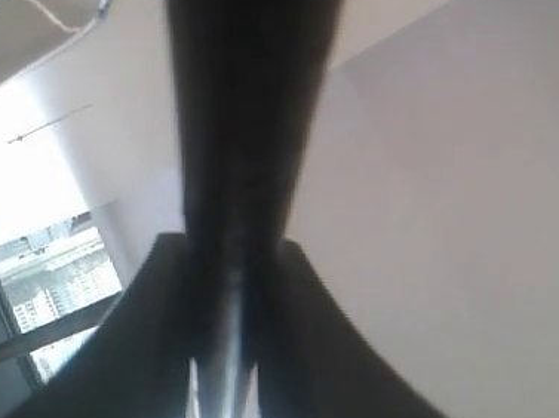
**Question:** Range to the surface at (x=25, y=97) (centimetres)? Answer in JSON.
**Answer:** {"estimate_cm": 22.6}

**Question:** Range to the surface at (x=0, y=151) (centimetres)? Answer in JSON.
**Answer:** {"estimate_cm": 27.1}

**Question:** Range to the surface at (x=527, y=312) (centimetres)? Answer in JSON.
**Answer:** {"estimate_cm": 55.1}

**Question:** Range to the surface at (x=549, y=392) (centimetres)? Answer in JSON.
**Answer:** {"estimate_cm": 55.8}

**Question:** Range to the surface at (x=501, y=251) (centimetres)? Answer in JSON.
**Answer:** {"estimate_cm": 54.9}

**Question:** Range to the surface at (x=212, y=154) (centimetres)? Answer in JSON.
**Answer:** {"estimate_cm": 8.0}

